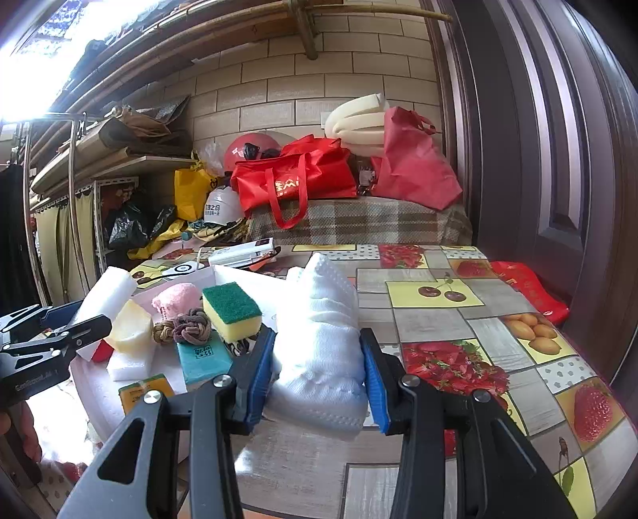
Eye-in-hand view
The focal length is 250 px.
Please tell me whether the folded white knitted cloth at (323, 339) or point (170, 299) is farther from the camera.
point (170, 299)
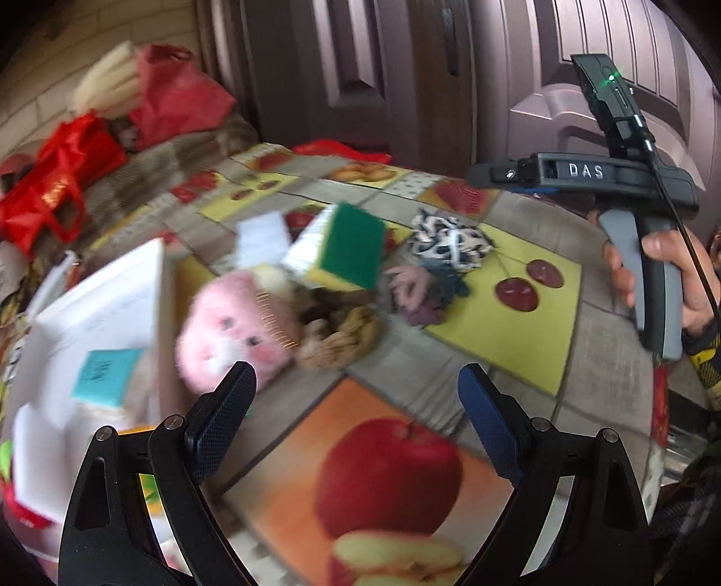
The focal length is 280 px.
Please tell me whether point (414, 478) or the fruit tablecloth at (505, 343) is farther from the camera.
the fruit tablecloth at (505, 343)
